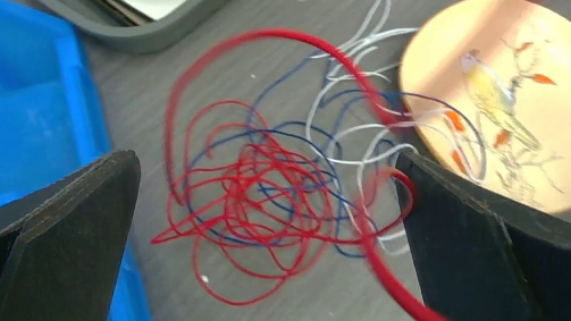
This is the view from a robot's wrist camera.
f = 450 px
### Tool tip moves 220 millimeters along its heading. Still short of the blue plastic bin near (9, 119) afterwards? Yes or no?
no

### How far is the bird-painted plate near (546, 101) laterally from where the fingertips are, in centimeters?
right by 24.4

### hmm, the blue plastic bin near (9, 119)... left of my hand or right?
left

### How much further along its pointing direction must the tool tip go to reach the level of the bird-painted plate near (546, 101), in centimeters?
17.4

